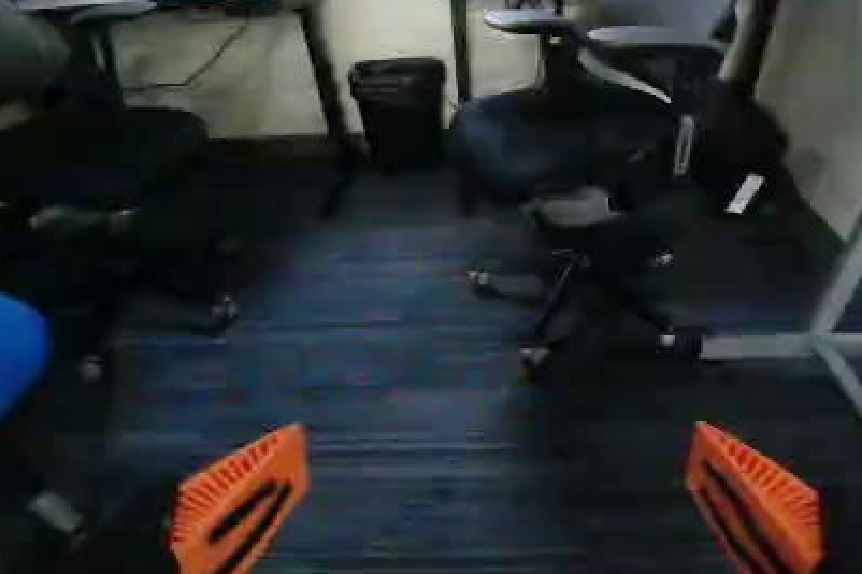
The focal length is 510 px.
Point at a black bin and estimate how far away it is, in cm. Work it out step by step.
Pixel: (396, 91)
Edges: (398, 59), (398, 170)
Size in pixels = 170 - 59 = 111 px
Real size: about 43.5 cm
Depth = focal length * real size / size in pixels = 510 * 43.5 / 111 = 199.9 cm
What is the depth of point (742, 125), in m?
1.842
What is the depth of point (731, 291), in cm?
156.2
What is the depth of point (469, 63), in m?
2.135
